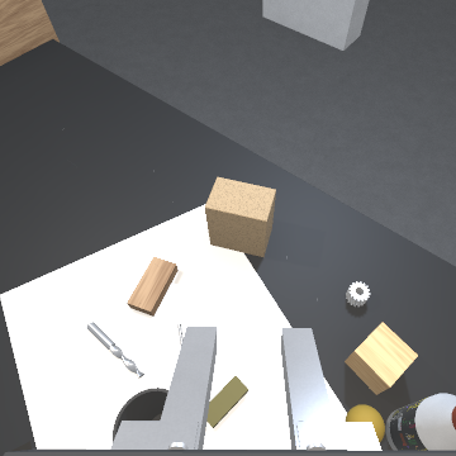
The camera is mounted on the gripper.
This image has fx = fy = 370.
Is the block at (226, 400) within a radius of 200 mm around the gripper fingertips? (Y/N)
N
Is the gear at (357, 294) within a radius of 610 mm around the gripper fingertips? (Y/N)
Y
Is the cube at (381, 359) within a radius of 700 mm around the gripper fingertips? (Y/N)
Y
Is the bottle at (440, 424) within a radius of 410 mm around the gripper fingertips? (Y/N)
Y
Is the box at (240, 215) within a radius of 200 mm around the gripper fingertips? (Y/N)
N
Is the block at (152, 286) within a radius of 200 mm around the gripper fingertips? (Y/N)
N
